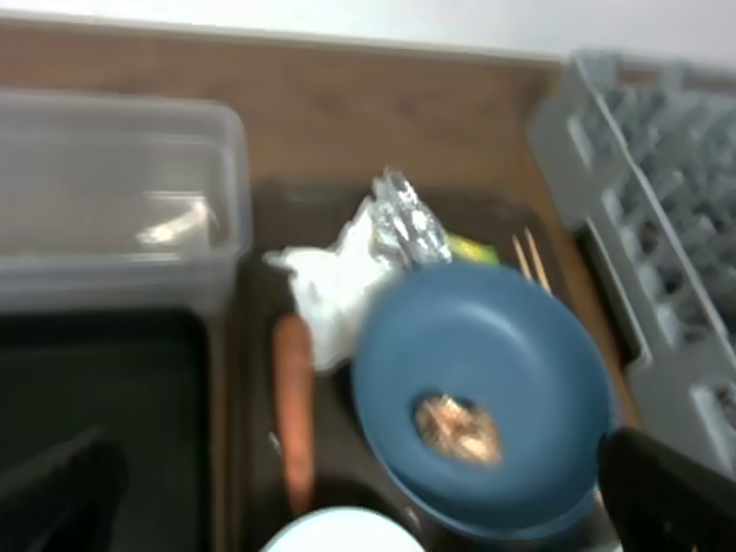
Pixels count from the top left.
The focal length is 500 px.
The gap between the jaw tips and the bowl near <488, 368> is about 335 mm.
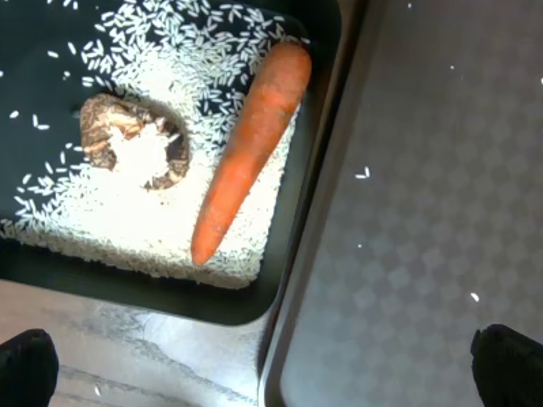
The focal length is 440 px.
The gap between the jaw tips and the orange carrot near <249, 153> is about 155 mm.
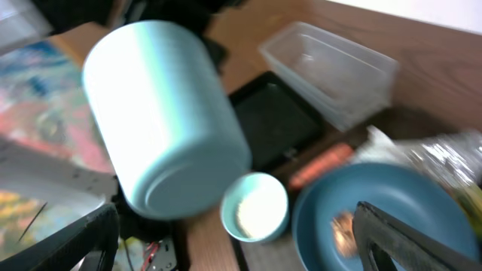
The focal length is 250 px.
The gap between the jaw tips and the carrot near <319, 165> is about 366 mm.
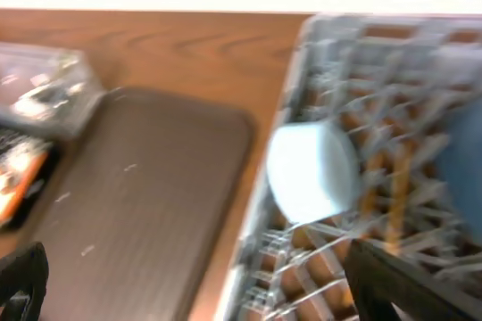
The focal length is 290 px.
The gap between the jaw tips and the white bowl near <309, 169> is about 220 mm.
